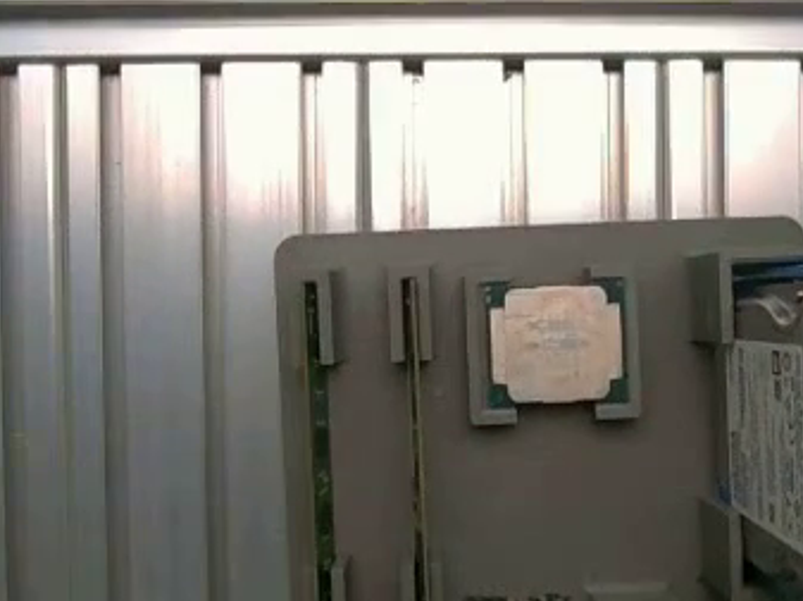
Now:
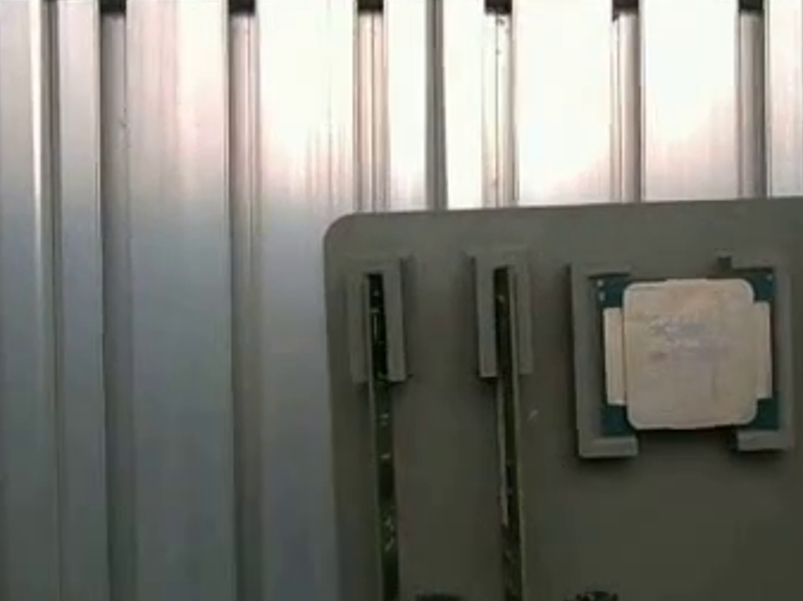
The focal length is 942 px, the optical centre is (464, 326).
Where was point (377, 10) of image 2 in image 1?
[318, 73]
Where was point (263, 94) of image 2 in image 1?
[227, 140]
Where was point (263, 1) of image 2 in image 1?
[227, 66]
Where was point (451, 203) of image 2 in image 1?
[375, 225]
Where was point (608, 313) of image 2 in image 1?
[493, 312]
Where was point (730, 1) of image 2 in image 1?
[597, 65]
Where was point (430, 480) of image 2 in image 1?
[357, 443]
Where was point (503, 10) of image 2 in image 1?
[418, 72]
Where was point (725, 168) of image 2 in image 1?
[593, 194]
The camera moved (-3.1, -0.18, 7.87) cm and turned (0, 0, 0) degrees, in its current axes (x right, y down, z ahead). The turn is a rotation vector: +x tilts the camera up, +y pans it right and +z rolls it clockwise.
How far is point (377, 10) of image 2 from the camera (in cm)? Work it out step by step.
Same point in image 1: (318, 73)
Lens distortion: small
Corrected for the turn = (318, 73) rotated by (0, 0, 0) degrees = (318, 73)
Shift in y = 73 - 10 = 63 px
Pixels from centre = 73 - 326 = -253 px
Depth = (focal length × move down - pixels from centre × move ahead) / shift = (942 × (-0.18) - (-253) × 7.87) / 63 = (-169.56 - (-1991.11)) / 63 = 1821.55 / 63 = 28.9 cm
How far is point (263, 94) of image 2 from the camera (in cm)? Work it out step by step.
Same point in image 1: (227, 140)
Lens distortion: small
Corrected for the turn = (227, 140) rotated by (0, 0, 0) degrees = (227, 140)
Shift in y = 140 - 94 = 46 px
Pixels from centre = 140 - 326 = -186 px
Depth = (focal length × move down - pixels from centre × move ahead) / shift = (942 × (-0.18) - (-186) × 7.87) / 46 = (-169.56 - (-1463.82)) / 46 = 1294.26 / 46 = 28.1 cm
